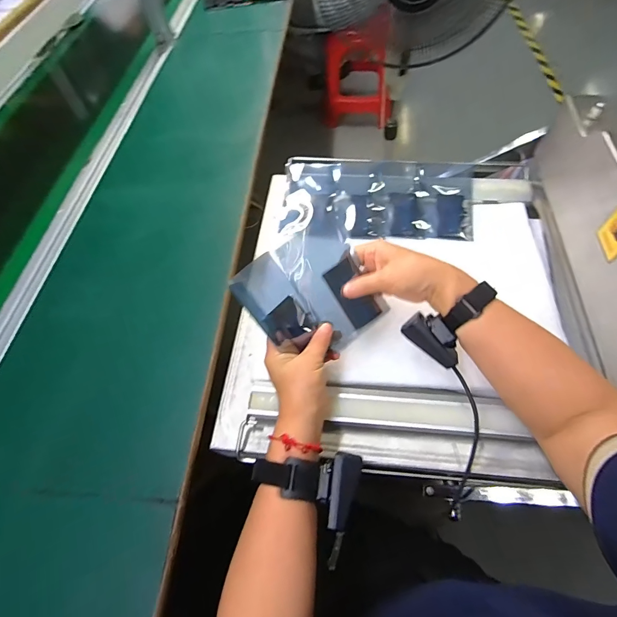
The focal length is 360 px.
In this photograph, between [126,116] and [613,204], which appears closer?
[613,204]

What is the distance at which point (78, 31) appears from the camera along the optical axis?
101.6cm

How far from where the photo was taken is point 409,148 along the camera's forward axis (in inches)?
48.02

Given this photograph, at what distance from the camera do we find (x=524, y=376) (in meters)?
0.364

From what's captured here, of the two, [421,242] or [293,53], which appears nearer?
[421,242]

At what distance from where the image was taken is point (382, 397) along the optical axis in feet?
1.463

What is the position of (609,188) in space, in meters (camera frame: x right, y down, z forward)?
(0.353, -0.140, 0.409)

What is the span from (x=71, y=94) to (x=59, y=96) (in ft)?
0.268

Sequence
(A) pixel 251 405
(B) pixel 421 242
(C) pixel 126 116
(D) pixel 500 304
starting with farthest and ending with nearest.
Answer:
1. (C) pixel 126 116
2. (B) pixel 421 242
3. (A) pixel 251 405
4. (D) pixel 500 304

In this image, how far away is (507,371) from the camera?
373mm

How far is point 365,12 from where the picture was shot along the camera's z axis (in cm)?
143.2

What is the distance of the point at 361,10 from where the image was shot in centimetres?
142.6

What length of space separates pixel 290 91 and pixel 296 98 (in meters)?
0.043

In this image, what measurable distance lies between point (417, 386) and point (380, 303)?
0.115 meters

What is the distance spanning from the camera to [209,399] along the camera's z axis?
475 mm

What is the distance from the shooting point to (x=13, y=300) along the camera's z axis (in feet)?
1.802

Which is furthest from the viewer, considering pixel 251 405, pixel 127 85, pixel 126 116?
pixel 127 85

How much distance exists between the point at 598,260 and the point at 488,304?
162 mm

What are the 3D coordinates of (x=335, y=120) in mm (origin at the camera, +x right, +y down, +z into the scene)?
(143, -972, 1826)

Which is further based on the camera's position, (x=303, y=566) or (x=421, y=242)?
(x=421, y=242)

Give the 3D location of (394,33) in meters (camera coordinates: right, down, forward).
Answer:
(0.221, -0.705, 0.893)

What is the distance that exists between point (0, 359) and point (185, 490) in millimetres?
328

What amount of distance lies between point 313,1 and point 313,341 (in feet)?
5.329
